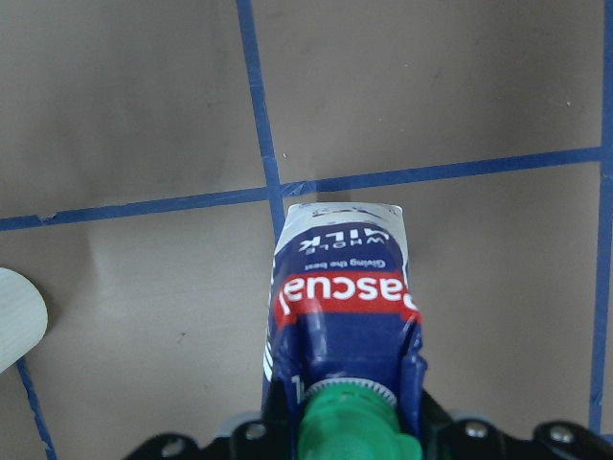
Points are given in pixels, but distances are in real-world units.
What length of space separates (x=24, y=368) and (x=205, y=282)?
0.188 meters

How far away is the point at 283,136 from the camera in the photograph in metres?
0.318

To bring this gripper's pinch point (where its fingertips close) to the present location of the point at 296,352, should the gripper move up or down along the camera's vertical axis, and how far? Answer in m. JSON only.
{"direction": "up", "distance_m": 0.020}

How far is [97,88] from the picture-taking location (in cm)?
31.9

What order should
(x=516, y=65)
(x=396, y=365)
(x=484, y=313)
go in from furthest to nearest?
(x=484, y=313), (x=516, y=65), (x=396, y=365)

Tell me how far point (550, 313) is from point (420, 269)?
0.346 feet

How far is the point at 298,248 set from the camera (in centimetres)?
17.4

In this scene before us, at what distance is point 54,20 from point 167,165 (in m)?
0.124

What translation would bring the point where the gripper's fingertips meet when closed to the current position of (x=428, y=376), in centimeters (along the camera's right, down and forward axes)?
(8.5, 6.1, 20.1)

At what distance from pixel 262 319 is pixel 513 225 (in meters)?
0.203

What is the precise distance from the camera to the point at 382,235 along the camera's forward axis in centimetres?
17.7

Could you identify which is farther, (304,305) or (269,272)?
(269,272)

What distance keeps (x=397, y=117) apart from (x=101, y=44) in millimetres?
213

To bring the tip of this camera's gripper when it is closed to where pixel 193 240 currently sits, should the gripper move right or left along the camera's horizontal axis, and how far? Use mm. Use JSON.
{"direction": "left", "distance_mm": 100}

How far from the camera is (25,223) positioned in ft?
1.152

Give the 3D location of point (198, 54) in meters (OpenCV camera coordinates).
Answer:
(-0.076, -0.121, 0.307)

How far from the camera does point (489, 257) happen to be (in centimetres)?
33.1

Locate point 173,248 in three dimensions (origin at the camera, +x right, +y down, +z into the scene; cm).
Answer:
(-10.5, 1.4, 34.7)

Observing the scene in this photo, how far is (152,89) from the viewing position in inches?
12.44

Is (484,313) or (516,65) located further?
(484,313)

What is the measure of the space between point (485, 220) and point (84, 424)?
38.4cm

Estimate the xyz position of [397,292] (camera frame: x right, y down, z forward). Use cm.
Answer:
(2.9, 2.0, 14.5)

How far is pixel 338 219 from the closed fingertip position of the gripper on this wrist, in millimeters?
69

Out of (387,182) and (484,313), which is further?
(484,313)

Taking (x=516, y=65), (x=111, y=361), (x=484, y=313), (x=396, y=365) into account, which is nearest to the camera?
(x=396, y=365)

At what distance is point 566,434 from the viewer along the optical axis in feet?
0.340

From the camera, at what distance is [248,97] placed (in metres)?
0.313
